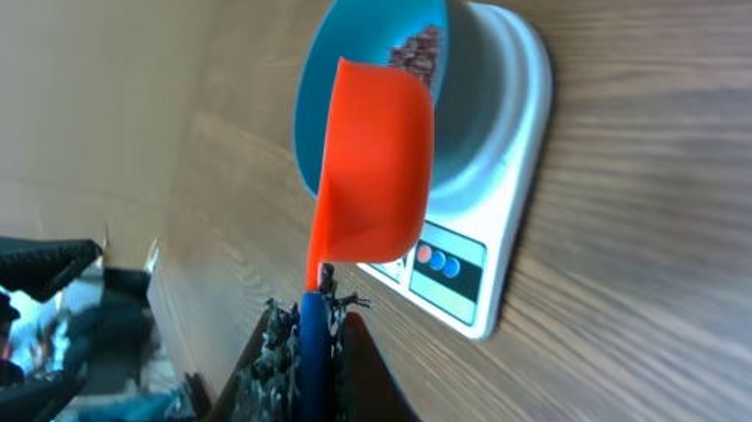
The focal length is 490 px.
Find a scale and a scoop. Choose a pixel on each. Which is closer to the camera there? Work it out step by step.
Scale: pixel (448, 274), depth ≈ 33.4 cm
Scoop: pixel (374, 176), depth ≈ 12.7 cm
Compare the depths: 12.7 < 33.4
Closer: scoop
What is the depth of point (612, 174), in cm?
27.2
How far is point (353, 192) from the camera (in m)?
0.127
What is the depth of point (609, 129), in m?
0.279
